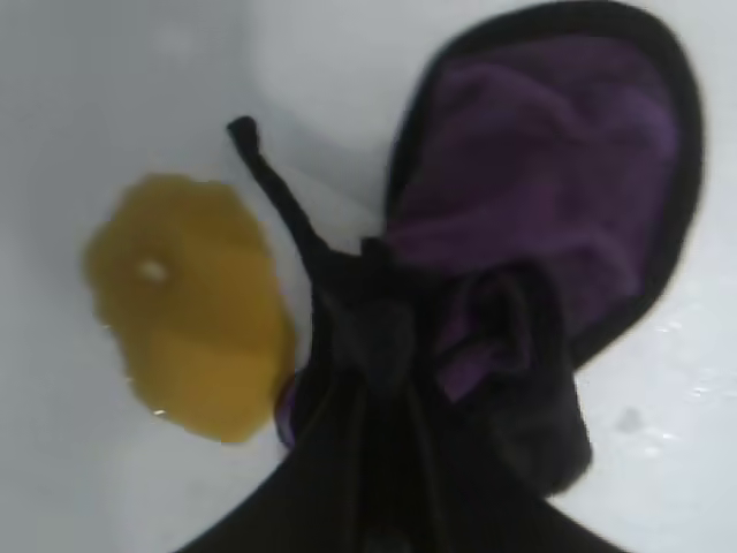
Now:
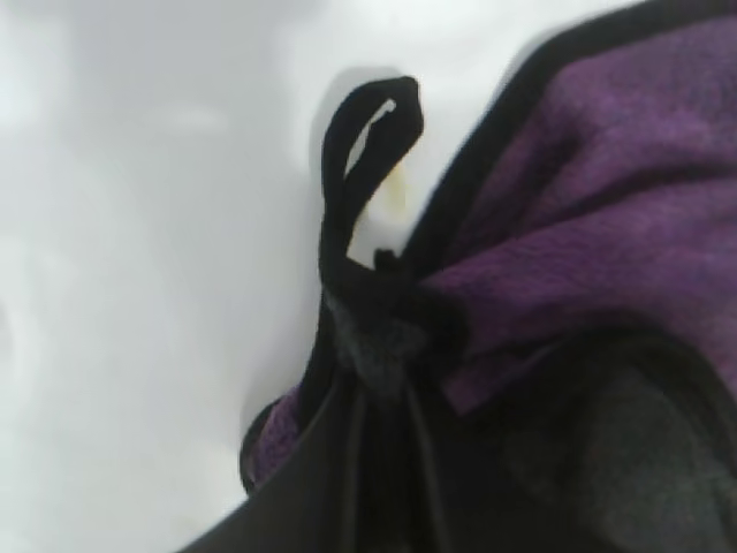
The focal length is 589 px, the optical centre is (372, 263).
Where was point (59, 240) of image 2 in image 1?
out of view
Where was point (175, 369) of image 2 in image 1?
out of view
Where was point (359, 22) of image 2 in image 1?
out of view
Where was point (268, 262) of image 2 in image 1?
out of view
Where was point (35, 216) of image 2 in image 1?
out of view
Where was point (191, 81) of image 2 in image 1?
out of view
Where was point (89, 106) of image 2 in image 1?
out of view
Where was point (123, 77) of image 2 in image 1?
out of view
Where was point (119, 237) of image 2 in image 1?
out of view
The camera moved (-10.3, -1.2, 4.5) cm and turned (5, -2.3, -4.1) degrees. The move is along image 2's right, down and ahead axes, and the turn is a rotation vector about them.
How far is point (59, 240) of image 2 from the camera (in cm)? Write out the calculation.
Same point in image 1: out of view, so can't triangulate
Depth by eye ~ 14.4 cm
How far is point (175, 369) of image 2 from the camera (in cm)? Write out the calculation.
Same point in image 1: out of view, so can't triangulate
Depth by eye ~ 14.3 cm
